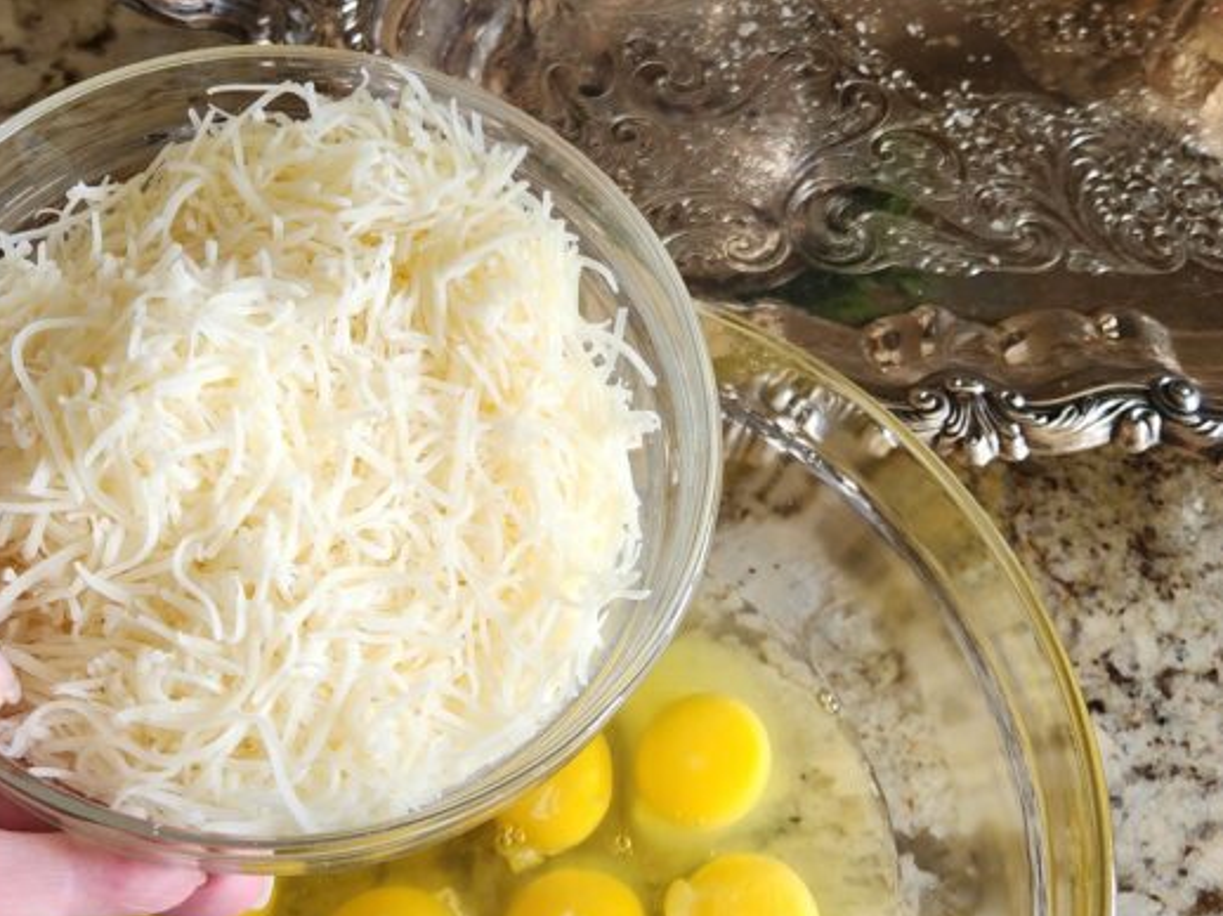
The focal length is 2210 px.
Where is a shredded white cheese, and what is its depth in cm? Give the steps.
Position in the image: (284, 463)
Opposite edges: (10, 754), (539, 201)
Apparent size = √((539 - 10)² + (754 - 201)²) = 765 px
True size ≈ 14.9 cm
Depth = focal length × true size / apparent size = 2210 × 14.9 / 765 = 43.0 cm
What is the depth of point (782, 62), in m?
0.607
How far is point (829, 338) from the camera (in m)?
0.543
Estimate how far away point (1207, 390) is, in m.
0.542
